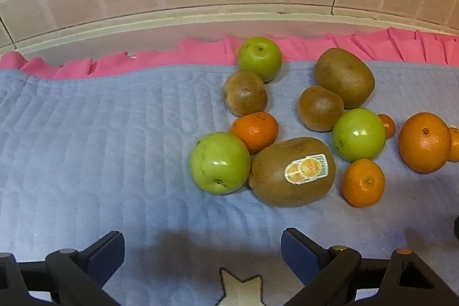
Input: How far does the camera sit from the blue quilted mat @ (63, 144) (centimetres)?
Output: Looks like 22 centimetres.
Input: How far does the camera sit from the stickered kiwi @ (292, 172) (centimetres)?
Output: Looks like 19 centimetres.
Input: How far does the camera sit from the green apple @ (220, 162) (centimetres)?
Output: Looks like 20 centimetres.
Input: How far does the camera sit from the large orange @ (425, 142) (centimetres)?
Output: Looks like 20 centimetres.
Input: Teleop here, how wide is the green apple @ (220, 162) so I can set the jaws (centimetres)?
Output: Somewhere near 4 centimetres.
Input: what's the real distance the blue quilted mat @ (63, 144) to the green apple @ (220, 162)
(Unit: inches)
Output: ~5 inches
